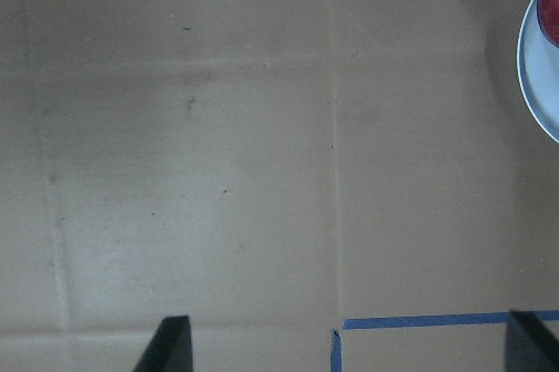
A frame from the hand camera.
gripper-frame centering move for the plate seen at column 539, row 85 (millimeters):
180 right, 73 up
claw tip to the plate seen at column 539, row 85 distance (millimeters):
339
